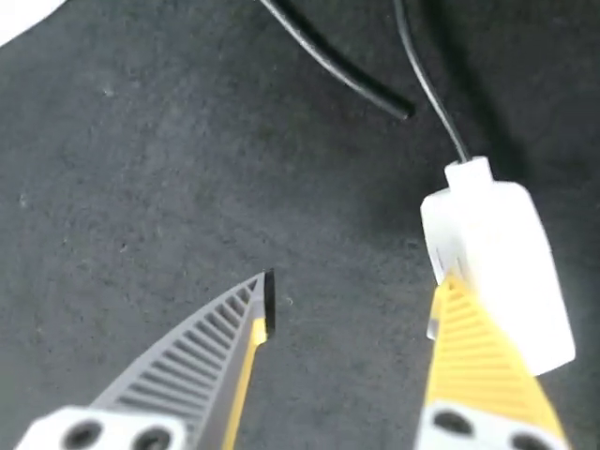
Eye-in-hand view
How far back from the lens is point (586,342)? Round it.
13 cm

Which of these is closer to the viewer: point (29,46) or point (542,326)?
point (542,326)

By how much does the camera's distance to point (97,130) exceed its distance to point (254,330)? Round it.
5 cm

